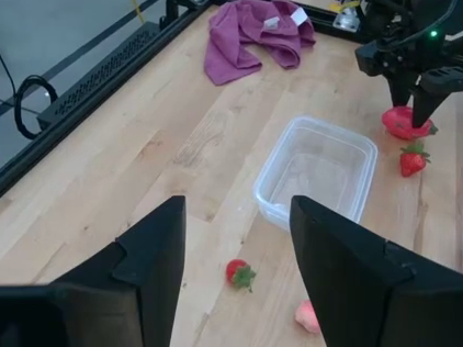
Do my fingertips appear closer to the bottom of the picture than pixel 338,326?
No
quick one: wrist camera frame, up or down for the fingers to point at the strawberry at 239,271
Down
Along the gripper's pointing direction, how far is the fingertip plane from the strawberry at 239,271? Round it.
Around 9in
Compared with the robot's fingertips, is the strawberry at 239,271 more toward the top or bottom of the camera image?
Bottom
